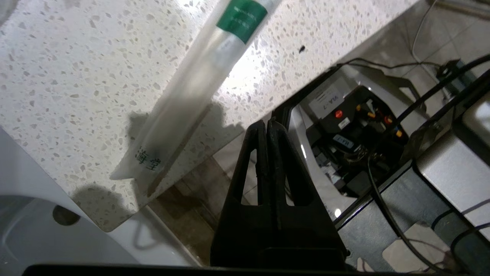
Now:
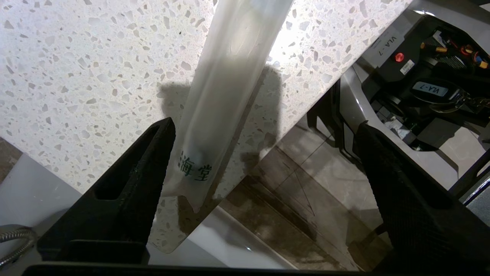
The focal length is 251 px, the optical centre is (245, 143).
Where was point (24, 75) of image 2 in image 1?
[22, 64]
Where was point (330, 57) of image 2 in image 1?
[258, 101]
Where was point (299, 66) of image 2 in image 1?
[237, 103]
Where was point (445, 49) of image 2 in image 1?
[373, 115]
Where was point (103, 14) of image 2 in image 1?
[102, 37]
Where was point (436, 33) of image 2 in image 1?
[369, 101]
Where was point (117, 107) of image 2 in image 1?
[95, 105]
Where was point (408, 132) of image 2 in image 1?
[339, 178]
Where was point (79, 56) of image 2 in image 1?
[74, 61]
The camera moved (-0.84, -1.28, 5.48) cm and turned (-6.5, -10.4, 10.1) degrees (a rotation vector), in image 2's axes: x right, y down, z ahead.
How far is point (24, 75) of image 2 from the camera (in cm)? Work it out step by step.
In image 1: (22, 64)
Lens distortion: small
With the camera's turn undone = (22, 64) rotated by (6.5, 10.4, -10.1) degrees = (76, 78)
Shift in x = 76 - 24 = 52 px
Pixels from centre = 76 - 245 = -169 px
Depth = (focal length * move right - pixels from centre * move ahead) / shift = (251 * (-0.84) - (-169) * 5.48) / 52 = (-210.84 - (-926.12)) / 52 = 715.28 / 52 = 13.8 cm
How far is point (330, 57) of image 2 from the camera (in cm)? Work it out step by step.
In image 1: (258, 101)
Lens distortion: small
With the camera's turn undone = (258, 101) rotated by (6.5, 10.4, -10.1) degrees = (295, 64)
Shift in x = 295 - 330 = -35 px
Pixels from centre = 295 - 245 = 50 px
Depth = (focal length * move right - pixels from centre * move ahead) / shift = (251 * (-0.84) - 50 * 5.48) / (-35) = (-210.84 - 274) / (-35) = -484.84 / (-35) = 13.9 cm
